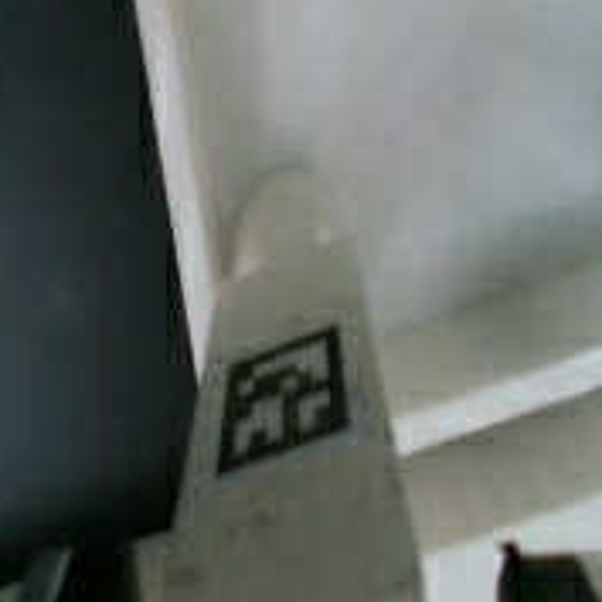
| measured depth of the spot at (460, 117) (centimetres) | 15 |
| the spot at (355, 372) vs the spot at (239, 76) closest | spot at (355, 372) |
| measured depth of the spot at (416, 161) (centimetres) | 15 |
| lens-to-spot at (532, 134) distance (centimetres) | 15 |
| the spot at (253, 164) depth estimate (centimetres) | 15 |
